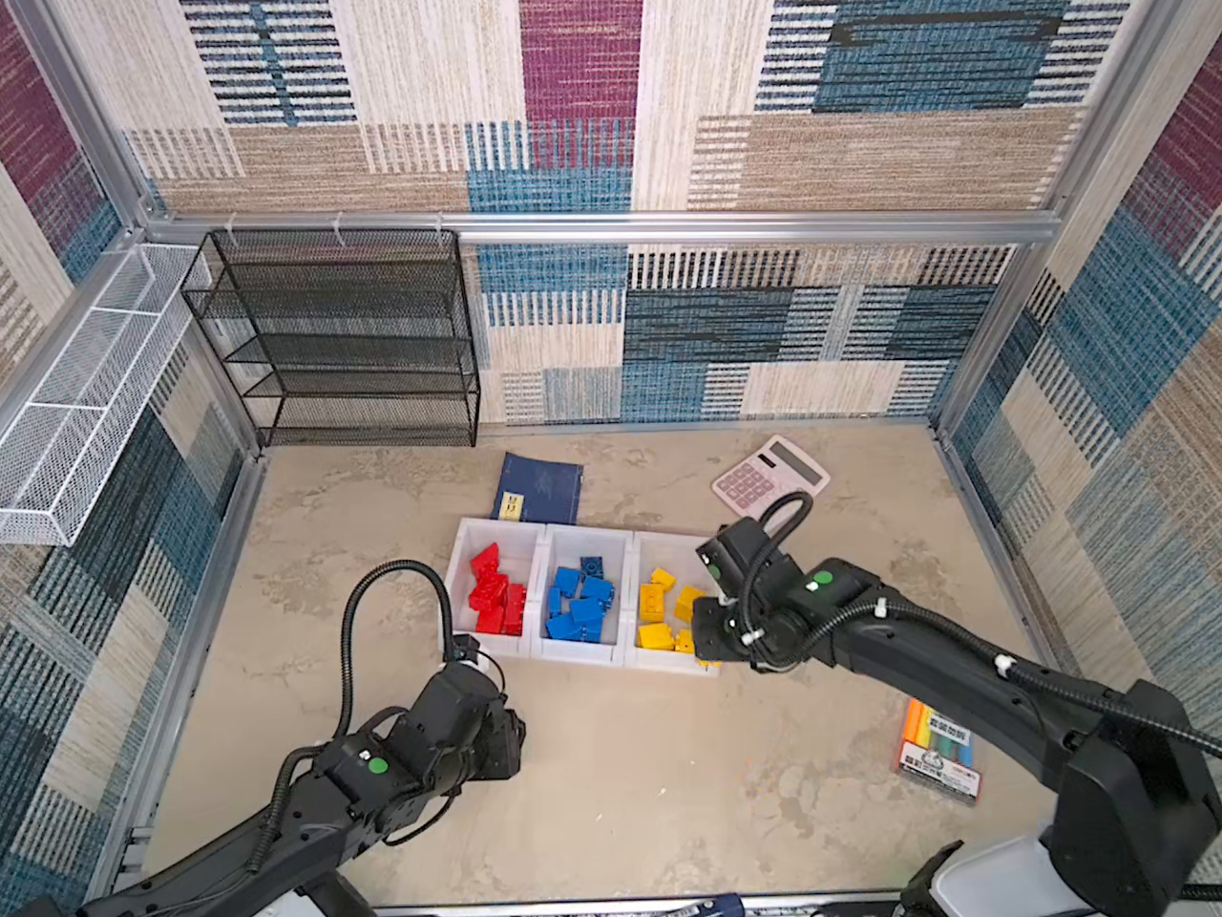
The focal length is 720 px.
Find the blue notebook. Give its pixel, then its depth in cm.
(528, 489), 113.7 cm
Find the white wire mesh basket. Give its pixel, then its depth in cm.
(122, 344), 85.2 cm
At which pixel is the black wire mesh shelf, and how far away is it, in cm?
(325, 336), 111.8 cm
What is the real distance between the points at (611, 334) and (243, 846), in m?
0.855
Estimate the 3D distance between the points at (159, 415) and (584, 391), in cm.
63.0
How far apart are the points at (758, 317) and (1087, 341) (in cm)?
42.4
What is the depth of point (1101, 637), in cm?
92.1
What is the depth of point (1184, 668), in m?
0.791
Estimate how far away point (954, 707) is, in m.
0.523
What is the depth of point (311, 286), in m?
1.043
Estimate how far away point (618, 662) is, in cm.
92.1
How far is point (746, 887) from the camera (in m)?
0.795
